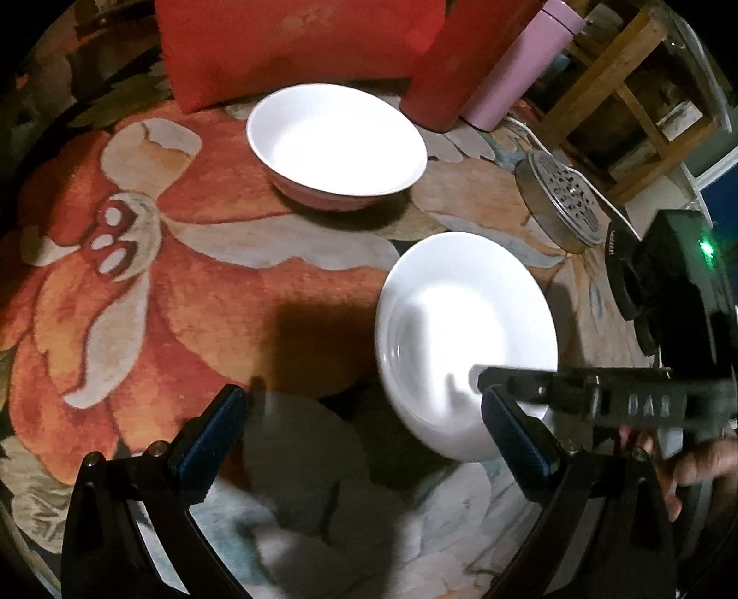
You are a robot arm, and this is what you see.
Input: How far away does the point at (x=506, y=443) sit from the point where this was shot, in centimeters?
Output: about 8.4 centimeters
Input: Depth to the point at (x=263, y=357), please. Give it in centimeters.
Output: about 13.9 centimeters
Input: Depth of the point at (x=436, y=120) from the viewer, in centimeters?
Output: about 23.9 centimeters
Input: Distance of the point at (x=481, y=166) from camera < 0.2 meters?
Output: no
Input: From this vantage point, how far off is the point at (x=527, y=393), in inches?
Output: about 4.7 inches
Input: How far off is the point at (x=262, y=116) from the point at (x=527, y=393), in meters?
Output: about 0.211 meters
